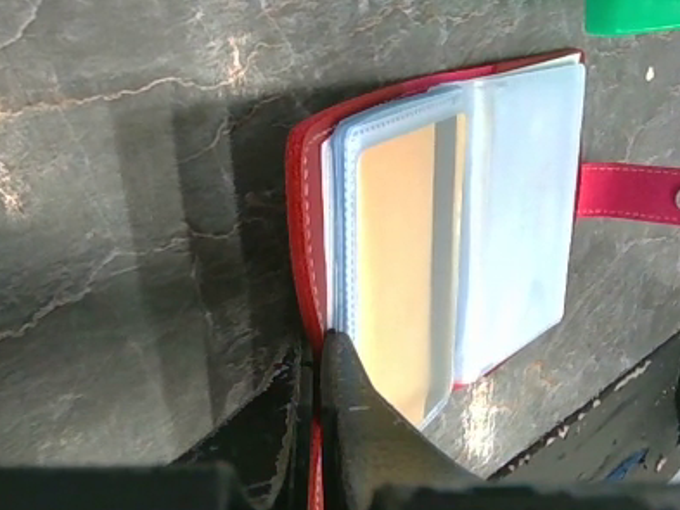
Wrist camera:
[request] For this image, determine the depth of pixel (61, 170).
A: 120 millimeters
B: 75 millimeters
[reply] A: 120 millimeters
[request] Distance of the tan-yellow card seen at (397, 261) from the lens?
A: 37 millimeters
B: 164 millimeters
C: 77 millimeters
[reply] B: 164 millimeters
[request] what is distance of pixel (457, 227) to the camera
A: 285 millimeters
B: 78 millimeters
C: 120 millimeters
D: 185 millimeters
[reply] D: 185 millimeters
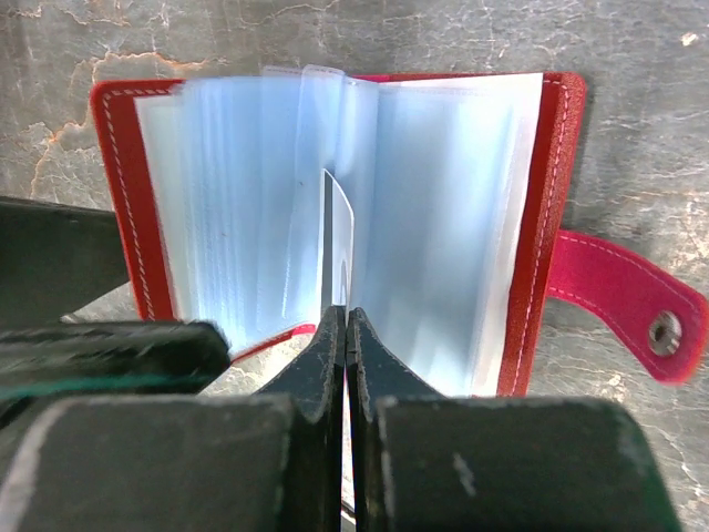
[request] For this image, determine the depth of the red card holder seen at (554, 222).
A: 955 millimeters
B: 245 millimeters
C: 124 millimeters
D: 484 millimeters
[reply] C: 124 millimeters
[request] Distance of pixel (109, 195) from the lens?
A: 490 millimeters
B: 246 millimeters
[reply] B: 246 millimeters
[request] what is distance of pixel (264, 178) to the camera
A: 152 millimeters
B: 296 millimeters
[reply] A: 152 millimeters
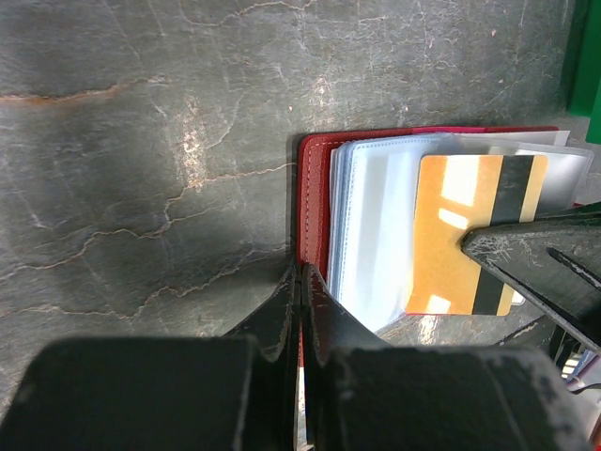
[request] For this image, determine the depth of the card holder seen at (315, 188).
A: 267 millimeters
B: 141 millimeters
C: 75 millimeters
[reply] B: 141 millimeters
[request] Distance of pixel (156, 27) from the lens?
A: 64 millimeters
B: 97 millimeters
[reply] B: 97 millimeters
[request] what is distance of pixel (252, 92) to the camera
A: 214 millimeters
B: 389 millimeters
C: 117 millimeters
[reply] C: 117 millimeters
